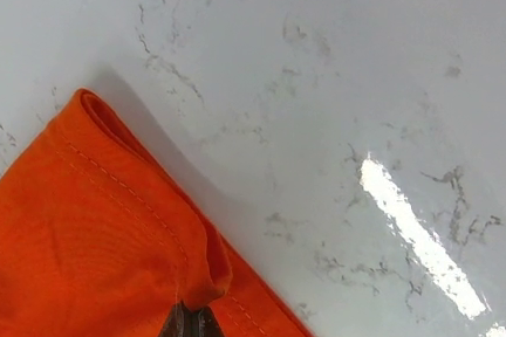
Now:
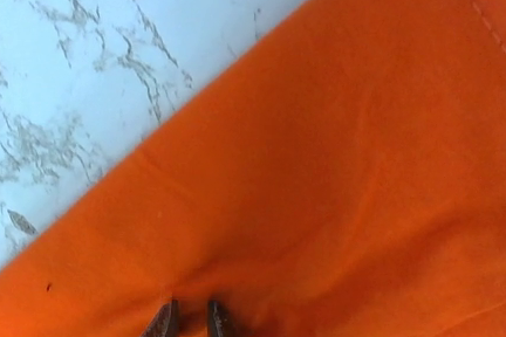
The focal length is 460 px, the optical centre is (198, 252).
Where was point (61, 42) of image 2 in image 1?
out of view
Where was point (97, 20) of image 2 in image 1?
out of view
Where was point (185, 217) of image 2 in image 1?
[19, 246]
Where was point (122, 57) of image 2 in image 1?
out of view
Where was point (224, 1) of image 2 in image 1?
[29, 81]
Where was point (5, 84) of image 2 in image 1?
out of view
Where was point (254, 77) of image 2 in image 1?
[55, 138]
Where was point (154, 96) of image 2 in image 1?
out of view
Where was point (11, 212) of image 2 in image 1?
out of view
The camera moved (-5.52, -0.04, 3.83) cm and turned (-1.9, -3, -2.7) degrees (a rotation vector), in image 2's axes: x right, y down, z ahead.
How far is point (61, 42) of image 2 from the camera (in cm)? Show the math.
In image 1: out of view, so can't triangulate
Depth by eye ≈ 14.0 cm
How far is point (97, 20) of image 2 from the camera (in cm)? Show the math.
In image 1: out of view, so can't triangulate
Depth by eye ≈ 13.5 cm
